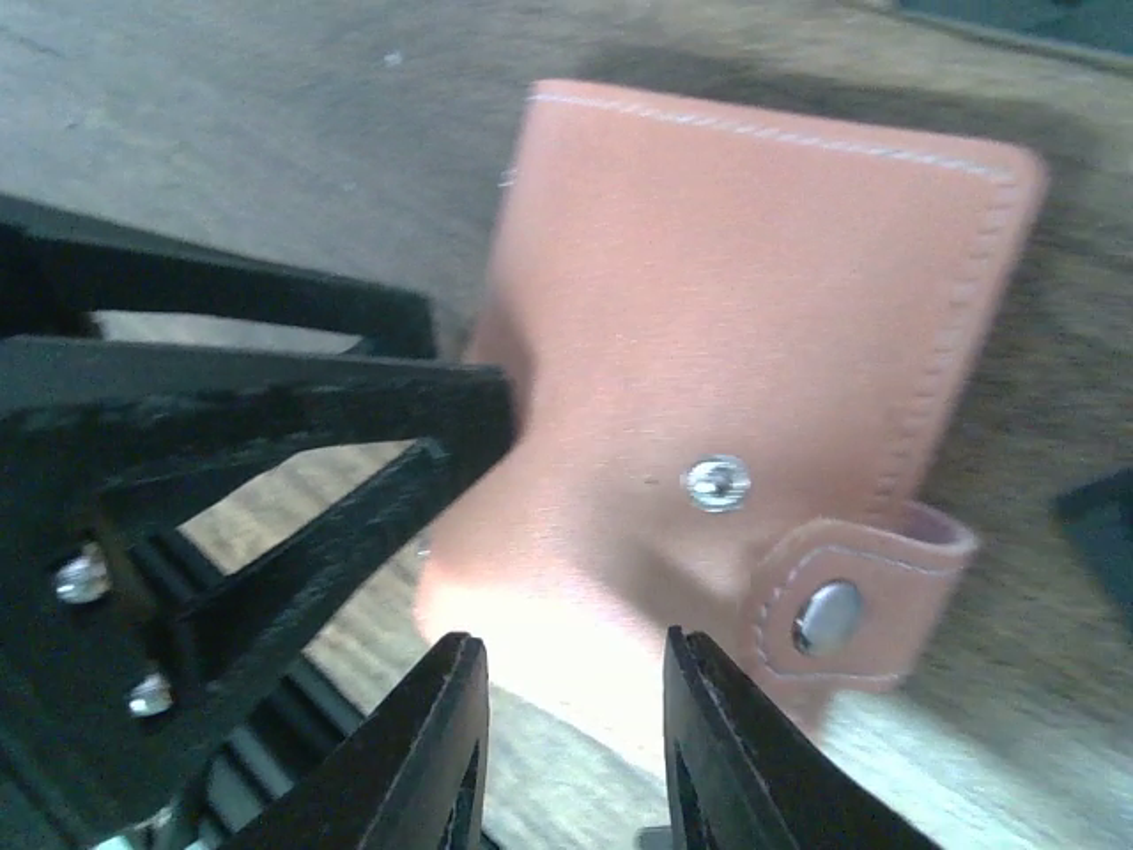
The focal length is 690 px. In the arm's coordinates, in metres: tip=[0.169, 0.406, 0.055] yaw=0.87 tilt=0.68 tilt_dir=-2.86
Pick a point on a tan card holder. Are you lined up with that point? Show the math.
Tan card holder: at (740, 301)
Going straight down, the gripper lands at: (646, 627)
Offset right in the picture ~ 0.014 m
Offset up in the picture ~ 0.051 m
Picture right, in the arm's axes = (cos(yaw), sin(yaw)) = (cos(0.87), sin(0.87)) = (0.645, 0.764)
Picture up, in the arm's axes = (-sin(yaw), cos(yaw)) = (-0.764, 0.645)
Move = offset right * picture right + offset up * picture up = 0.014 * (0.645, 0.764) + 0.051 * (-0.764, 0.645) = (-0.030, 0.044) m
Goal = tip + move = (0.169, 0.406) + (-0.030, 0.044) = (0.139, 0.450) m
Length of the move = sqrt((-0.030)**2 + 0.044**2) = 0.053 m
Lined up (within 0.02 m)? 0.053 >= 0.02, so no
